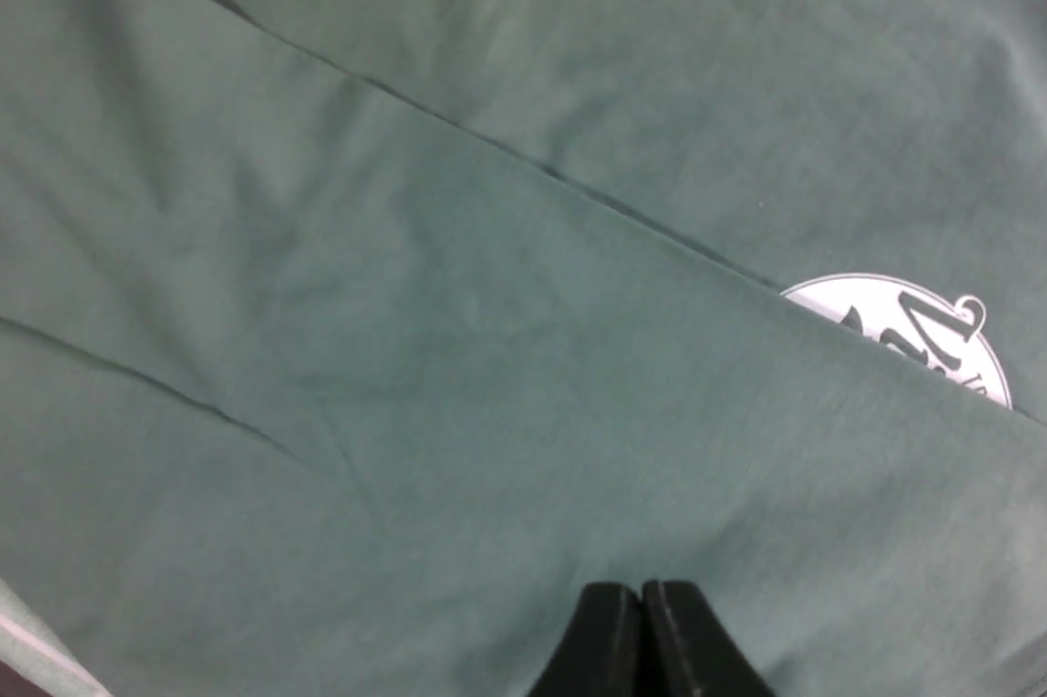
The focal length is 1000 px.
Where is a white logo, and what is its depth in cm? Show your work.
Pixel: (906, 333)
Endpoints: (896, 350), (927, 289)
Apparent span = √((927 - 896)² + (350 - 289)²) = 68 px
True span ≈ 1.8 cm
Distance = focal length · true span / apparent span = 1000 · 1.8 / 68 = 26.5 cm
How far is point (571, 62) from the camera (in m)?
0.27
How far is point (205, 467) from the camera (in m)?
0.27
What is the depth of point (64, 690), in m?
0.27
